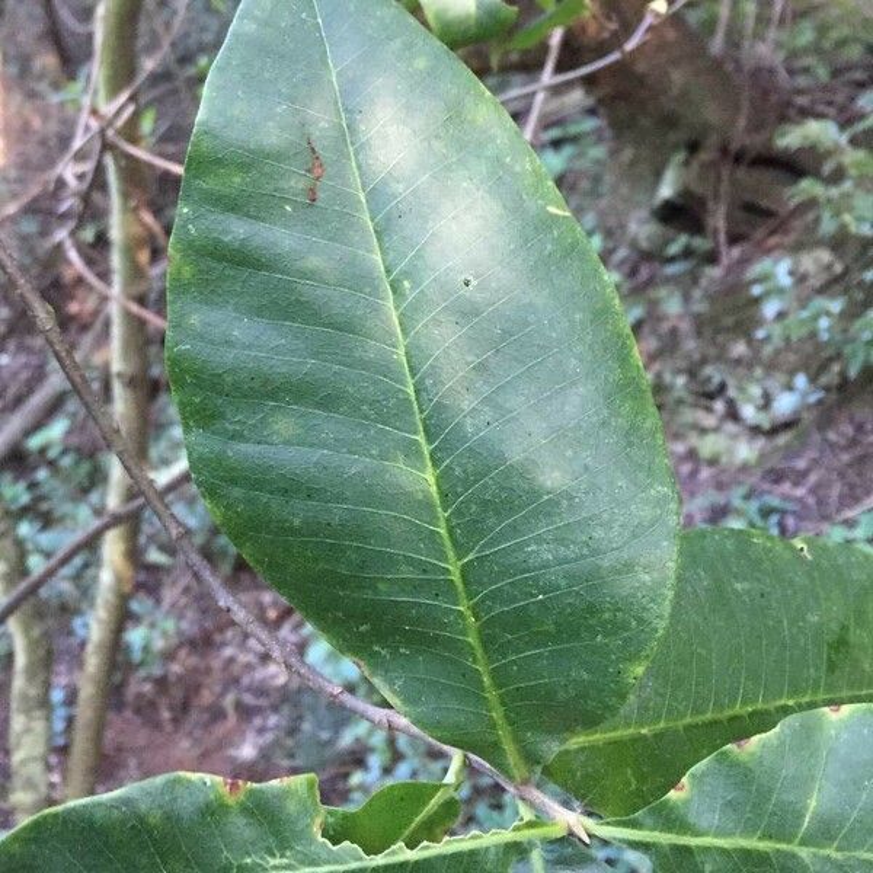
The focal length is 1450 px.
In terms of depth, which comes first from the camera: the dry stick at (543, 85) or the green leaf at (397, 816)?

The green leaf.

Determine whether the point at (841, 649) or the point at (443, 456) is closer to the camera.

The point at (443, 456).

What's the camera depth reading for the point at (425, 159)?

23.4 centimetres.

